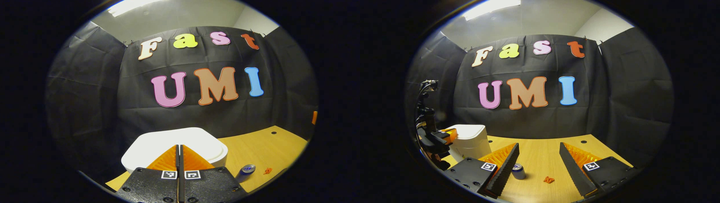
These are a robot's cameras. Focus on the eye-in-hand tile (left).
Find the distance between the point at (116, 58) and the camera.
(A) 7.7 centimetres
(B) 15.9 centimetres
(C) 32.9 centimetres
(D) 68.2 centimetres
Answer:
D
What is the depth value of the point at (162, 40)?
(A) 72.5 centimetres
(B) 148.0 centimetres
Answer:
A
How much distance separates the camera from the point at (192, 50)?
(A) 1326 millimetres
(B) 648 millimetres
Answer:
B
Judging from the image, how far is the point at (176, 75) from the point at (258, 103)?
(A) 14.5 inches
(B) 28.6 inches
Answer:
B
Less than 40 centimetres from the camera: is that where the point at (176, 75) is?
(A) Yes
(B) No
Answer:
B
